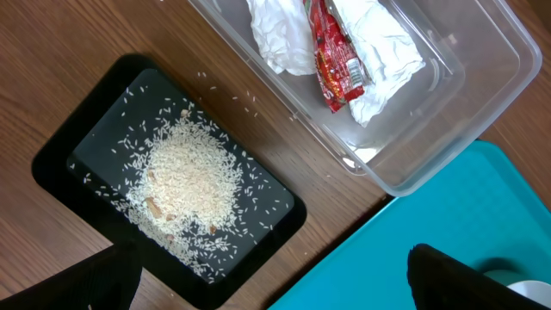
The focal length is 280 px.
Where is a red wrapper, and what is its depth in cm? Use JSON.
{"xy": [331, 59], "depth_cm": 31.1}
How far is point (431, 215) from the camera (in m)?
0.380
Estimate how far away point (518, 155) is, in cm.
37.5
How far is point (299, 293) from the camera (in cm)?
38.6
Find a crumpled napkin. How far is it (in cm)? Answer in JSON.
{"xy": [378, 52], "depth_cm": 31.6}
